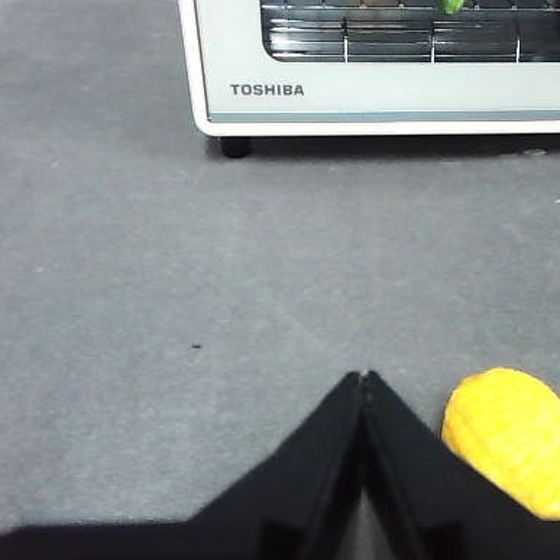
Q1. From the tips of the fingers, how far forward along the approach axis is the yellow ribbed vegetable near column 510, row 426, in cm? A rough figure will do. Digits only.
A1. 7

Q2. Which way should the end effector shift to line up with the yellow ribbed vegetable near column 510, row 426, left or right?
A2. right

